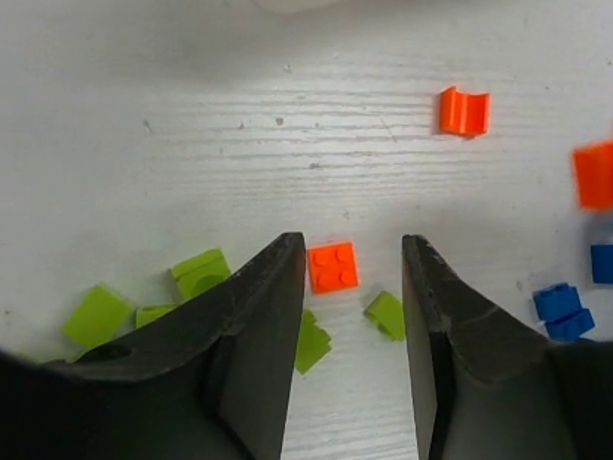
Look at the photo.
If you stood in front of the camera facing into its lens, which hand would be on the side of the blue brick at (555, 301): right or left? Left
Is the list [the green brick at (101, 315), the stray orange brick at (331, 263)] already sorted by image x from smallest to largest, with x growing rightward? Yes
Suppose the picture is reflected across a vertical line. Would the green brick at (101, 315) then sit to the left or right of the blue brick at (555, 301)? Right
